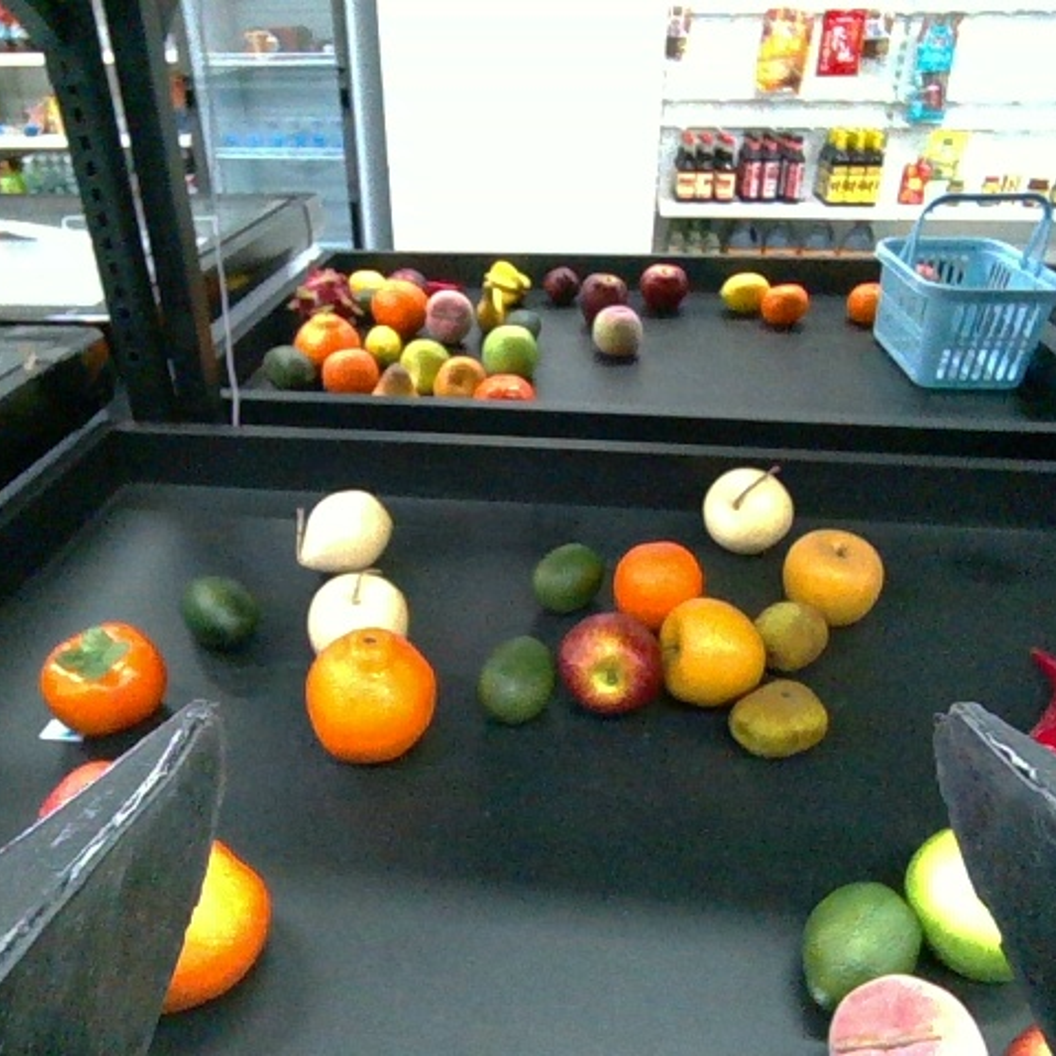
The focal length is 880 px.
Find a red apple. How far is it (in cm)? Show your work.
Location: (612, 654)
Endpoints: (557, 663), (661, 663)
Size in pixels = 661 - 557 = 104 px
Actual size: about 8.0 cm
Depth = focal length * actual size / size in pixels = 880 * 8.0 / 104 = 67.7 cm
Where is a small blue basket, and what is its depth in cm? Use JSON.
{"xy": [964, 328], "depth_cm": 123.9}
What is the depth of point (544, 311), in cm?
160.9
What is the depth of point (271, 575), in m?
0.863
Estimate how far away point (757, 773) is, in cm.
63.9
